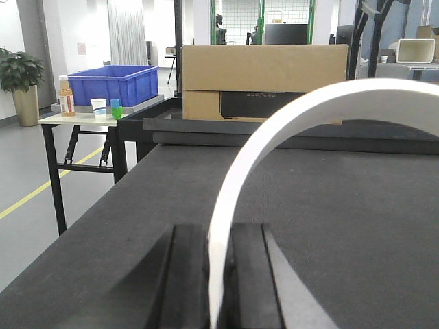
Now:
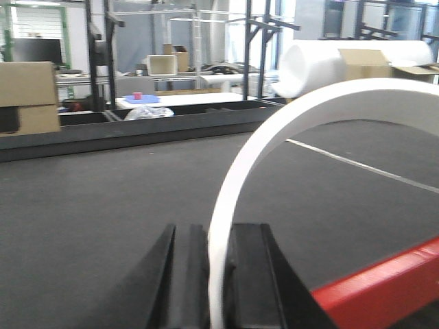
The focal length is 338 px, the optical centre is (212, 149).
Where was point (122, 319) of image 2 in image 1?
on the gripper
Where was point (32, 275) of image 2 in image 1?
[116, 265]
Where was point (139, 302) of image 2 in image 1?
on the gripper
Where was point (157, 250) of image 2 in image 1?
on the gripper
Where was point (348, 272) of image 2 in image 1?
out of view
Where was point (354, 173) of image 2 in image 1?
out of view
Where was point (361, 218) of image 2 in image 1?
out of view
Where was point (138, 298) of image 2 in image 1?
on the gripper
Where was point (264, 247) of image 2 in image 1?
on the gripper
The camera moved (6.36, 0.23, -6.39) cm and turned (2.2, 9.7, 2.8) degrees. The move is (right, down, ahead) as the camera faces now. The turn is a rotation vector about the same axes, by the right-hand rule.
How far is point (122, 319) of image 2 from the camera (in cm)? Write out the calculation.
Match in image 1: it moves with the camera, so can't triangulate
Estimated depth ≈ 7.0 cm
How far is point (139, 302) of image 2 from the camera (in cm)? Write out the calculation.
Match in image 1: it moves with the camera, so can't triangulate
Estimated depth ≈ 7.6 cm
